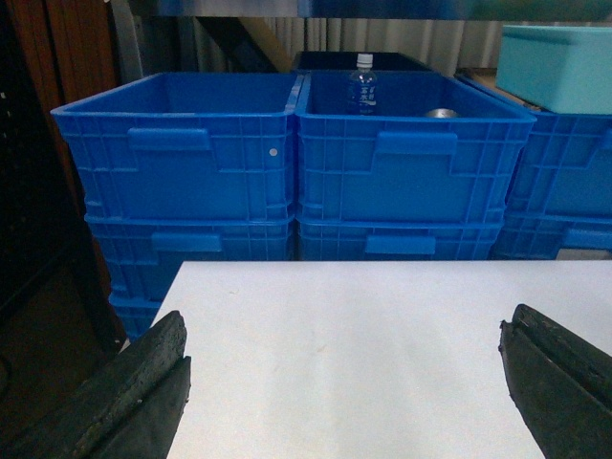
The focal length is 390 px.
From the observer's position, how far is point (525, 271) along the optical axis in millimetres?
561

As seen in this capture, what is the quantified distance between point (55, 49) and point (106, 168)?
479 mm

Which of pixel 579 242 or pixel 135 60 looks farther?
pixel 135 60

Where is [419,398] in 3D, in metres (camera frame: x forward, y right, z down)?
(0.374, 0.101, 0.155)

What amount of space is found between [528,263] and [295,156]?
0.38 m

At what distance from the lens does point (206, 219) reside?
1.849 ft

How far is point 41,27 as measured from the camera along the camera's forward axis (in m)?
0.78

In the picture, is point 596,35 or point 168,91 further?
point 168,91

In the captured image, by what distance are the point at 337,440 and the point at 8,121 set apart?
2.795 ft

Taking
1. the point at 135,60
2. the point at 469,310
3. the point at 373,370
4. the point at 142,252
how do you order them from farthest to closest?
the point at 135,60
the point at 142,252
the point at 469,310
the point at 373,370

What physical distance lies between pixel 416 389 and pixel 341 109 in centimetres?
66.9

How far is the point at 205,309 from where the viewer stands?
0.48m

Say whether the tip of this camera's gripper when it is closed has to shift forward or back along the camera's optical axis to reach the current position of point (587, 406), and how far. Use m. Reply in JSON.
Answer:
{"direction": "back", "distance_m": 0.028}

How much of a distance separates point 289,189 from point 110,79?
0.56 m

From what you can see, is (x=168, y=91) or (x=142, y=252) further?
(x=168, y=91)

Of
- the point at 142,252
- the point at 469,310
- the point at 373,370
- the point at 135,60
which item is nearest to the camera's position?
the point at 373,370

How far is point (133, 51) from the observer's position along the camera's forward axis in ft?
2.49

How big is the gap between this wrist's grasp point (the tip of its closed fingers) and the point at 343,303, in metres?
0.40

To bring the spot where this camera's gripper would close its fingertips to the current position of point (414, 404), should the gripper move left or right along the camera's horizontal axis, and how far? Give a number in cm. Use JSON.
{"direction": "right", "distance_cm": 8.6}

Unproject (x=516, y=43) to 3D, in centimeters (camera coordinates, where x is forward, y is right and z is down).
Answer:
(61.7, 32.3, -31.4)

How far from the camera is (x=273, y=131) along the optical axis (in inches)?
19.62

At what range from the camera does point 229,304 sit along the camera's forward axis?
492 mm

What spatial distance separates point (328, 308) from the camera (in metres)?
0.49

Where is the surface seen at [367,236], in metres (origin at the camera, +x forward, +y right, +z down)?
(0.577, 0.078, -0.003)

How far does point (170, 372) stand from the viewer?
0.300 feet

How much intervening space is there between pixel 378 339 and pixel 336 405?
0.337 ft

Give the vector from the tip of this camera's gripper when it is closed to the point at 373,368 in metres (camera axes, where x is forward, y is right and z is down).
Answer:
(0.305, 0.052, 0.114)
